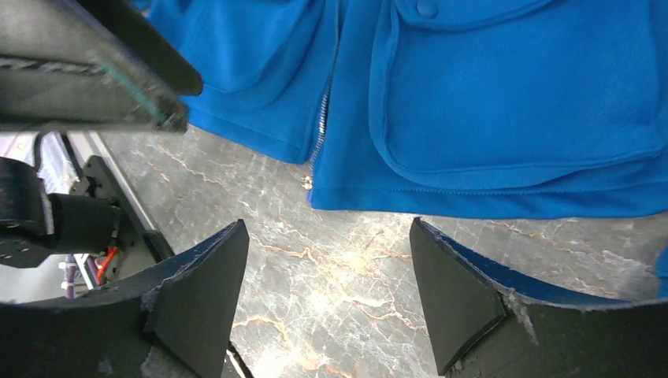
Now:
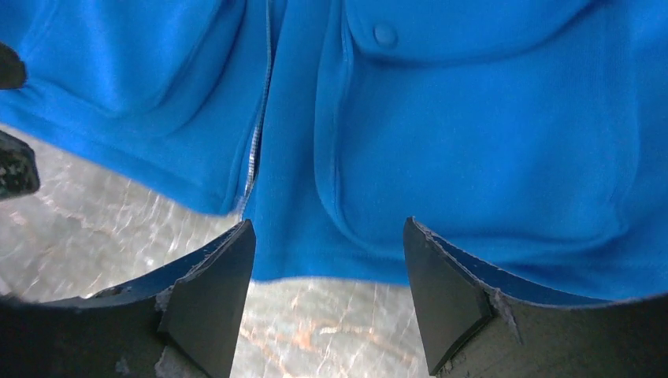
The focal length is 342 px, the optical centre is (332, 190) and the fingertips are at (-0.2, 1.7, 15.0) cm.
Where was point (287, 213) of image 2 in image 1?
[347, 155]
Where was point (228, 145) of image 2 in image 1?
[306, 109]
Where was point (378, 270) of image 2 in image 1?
[421, 201]
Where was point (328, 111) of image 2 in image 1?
[379, 73]
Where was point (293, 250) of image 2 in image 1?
[351, 186]
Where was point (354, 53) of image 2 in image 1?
[399, 25]
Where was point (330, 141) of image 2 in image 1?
[381, 95]
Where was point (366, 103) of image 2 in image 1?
[412, 64]
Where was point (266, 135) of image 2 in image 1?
[333, 98]
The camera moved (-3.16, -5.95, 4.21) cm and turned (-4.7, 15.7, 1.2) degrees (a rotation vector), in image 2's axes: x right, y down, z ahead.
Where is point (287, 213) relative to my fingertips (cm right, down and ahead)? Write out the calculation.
In image 1: (347, 155)
Lens distortion: small
With the camera's turn undone = (347, 155) rotated by (4.7, -15.7, -1.2) degrees = (250, 126)
Parallax in y = 126 − 213 = -87 px
Pixels from centre = 126 − 190 = -64 px
Depth = (focal length × move down − pixels from centre × move ahead) / parallax = (342 × (-5.95) − (-64) × 4.21) / (-87) = (-2034.9 − (-269.44)) / (-87) = -1765.46 / (-87) = 20.3 cm
Right of the camera = (x − centre x) × depth / focal length = (287 − 332) × 20.3 / 342 = -2.7 cm
Down from the camera = (y − centre y) × depth / focal length = (213 − 190) × 20.3 / 342 = 1.4 cm
From the fingertips = (right, down, depth) − fingertips = (-2.7, 1.4, 20.3) − (-0.2, 1.7, 15.0) = (-2.5, -0.3, 5.3) cm
Would the fingertips close on that exact spot? no
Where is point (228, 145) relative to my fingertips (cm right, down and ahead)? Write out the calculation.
In image 1: (306, 109)
Lens distortion: small
With the camera's turn undone = (306, 109) rotated by (4.7, -15.7, -1.2) degrees = (203, 74)
Parallax in y = 74 − 145 = -71 px
Pixels from centre = 74 − 190 = -116 px
Depth = (focal length × move down − pixels from centre × move ahead) / parallax = (342 × (-5.95) − (-116) × 4.21) / (-71) = (-2034.9 − (-488.36)) / (-71) = -1546.54 / (-71) = 21.8 cm
Right of the camera = (x − centre x) × depth / focal length = (228 − 332) × 21.8 / 342 = -6.6 cm
Down from the camera = (y − centre y) × depth / focal length = (145 − 190) × 21.8 / 342 = -2.9 cm
From the fingertips = (right, down, depth) − fingertips = (-6.6, -2.9, 21.8) − (-0.2, 1.7, 15.0) = (-6.4, -4.6, 6.8) cm
Would the fingertips close on that exact spot? no
